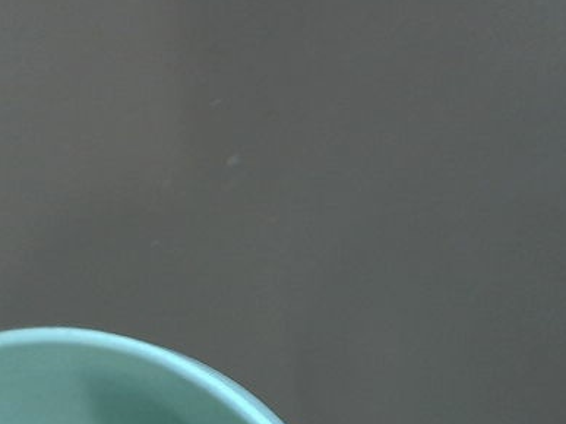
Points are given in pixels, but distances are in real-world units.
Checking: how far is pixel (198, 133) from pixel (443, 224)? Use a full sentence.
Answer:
Pixel (443, 224) lies at a distance from pixel (198, 133) of about 9.2 centimeters.
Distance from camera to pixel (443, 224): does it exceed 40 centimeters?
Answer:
No
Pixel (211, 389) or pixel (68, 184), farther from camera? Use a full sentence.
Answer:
Ranking pixel (211, 389) and pixel (68, 184) by depth, the farther comes out as pixel (68, 184).
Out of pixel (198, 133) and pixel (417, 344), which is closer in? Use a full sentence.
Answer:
In the comparison between pixel (198, 133) and pixel (417, 344), the closer to the camera is pixel (417, 344).
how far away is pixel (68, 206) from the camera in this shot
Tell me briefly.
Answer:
Judging by eye, pixel (68, 206) is 26.1 centimeters from the camera.
